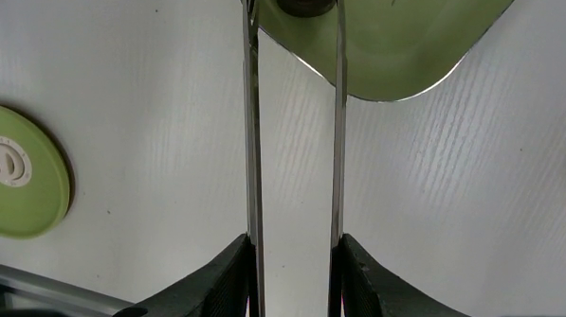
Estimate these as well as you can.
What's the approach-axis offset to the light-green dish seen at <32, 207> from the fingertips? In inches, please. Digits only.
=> 4.2
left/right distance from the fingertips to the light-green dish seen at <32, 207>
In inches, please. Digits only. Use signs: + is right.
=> -8.8
